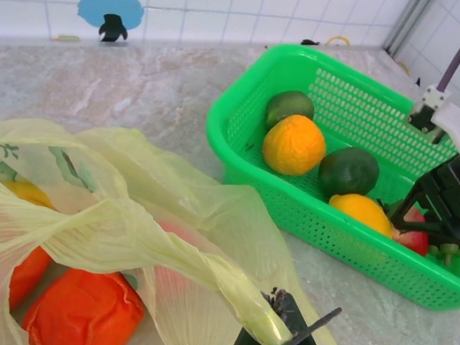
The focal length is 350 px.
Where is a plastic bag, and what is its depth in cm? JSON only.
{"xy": [117, 189], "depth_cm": 21.1}
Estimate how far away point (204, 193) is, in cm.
31.5
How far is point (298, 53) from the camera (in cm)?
46.0
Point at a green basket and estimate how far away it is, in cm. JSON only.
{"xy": [359, 112], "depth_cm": 49.3}
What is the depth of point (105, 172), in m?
0.21
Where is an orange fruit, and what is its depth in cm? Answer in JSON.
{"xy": [294, 147], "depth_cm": 39.7}
